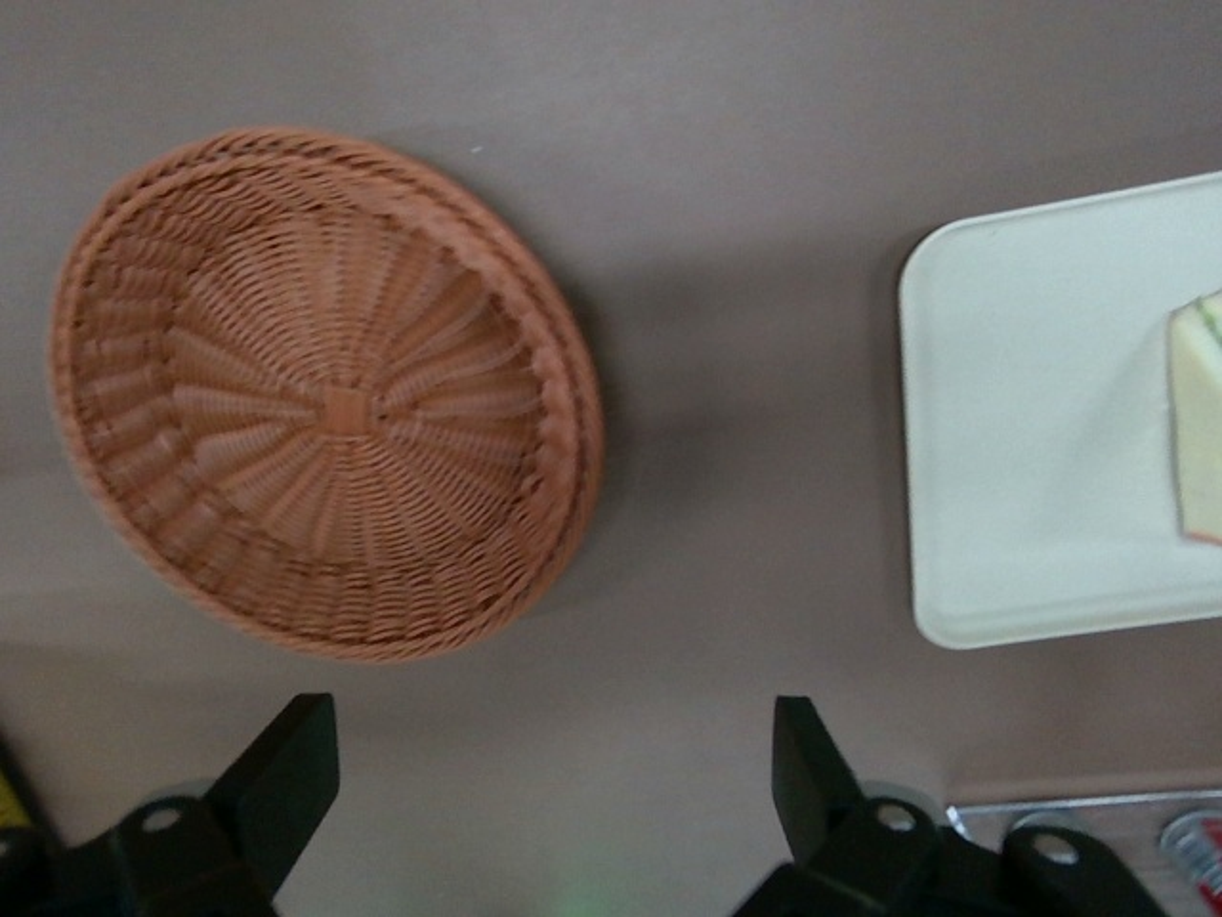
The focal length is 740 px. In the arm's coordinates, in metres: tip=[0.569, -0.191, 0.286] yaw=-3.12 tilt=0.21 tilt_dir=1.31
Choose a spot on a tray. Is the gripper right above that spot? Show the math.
Tray: pixel (1032, 421)
Where the gripper would land: (620, 383)
Offset right in the picture ≈ 0.237 m
Offset up in the picture ≈ -0.022 m
Picture right, in the arm's axes = (cos(yaw), sin(yaw)) = (cos(-3.12), sin(-3.12)) = (-1.000, -0.022)
Picture up, in the arm's axes = (-sin(yaw), cos(yaw)) = (0.022, -1.000)
Move = offset right × picture right + offset up × picture up = 0.237 × (-1.000, -0.022) + (-0.022) × (0.022, -1.000) = (-0.237, 0.017) m
New position = tip + move = (0.569, -0.191) + (-0.237, 0.017) = (0.332, -0.174) m
Distance to move = √((-0.237)² + 0.017²) = 0.238 m
Lined up (within 0.02 m)? 0.238 ≥ 0.02, so no
